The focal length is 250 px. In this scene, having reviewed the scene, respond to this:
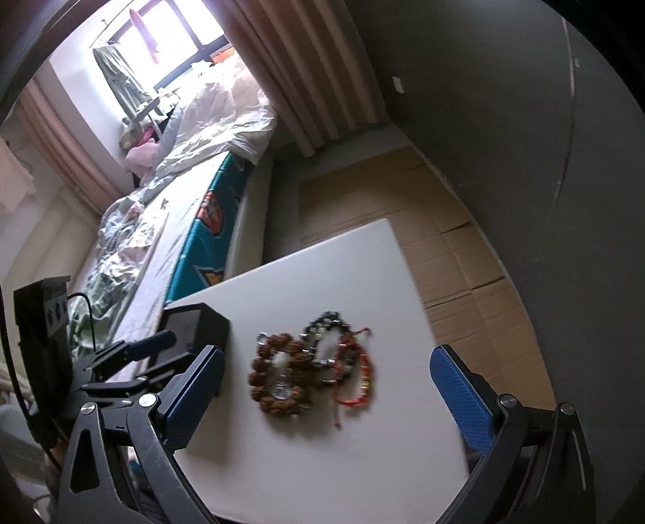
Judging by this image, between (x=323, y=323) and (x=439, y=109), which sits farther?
(x=439, y=109)

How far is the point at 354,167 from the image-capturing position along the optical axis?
1.24 m

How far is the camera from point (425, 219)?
2.857ft

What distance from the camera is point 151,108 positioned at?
1191mm

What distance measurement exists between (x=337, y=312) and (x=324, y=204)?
0.96m

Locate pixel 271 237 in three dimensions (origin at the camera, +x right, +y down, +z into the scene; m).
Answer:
(-0.258, -0.192, 1.159)

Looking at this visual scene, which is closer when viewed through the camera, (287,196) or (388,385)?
(388,385)

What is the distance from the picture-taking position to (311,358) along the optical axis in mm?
252

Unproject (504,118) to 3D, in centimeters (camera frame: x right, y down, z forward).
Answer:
(40.3, -35.9, 36.3)

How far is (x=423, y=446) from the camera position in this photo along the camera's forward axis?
16.6cm

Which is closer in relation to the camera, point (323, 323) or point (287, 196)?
point (323, 323)

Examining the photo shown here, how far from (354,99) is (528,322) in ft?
4.87

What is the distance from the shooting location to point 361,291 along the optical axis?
11.11 inches

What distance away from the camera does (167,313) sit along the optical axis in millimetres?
330

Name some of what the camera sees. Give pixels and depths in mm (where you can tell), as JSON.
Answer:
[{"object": "bed", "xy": [169, 210], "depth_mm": 761}, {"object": "red cord bracelet", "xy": [357, 375]}]

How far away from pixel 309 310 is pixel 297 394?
10.6 cm

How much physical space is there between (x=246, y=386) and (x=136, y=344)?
141 millimetres

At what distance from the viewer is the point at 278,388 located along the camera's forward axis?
0.836 feet
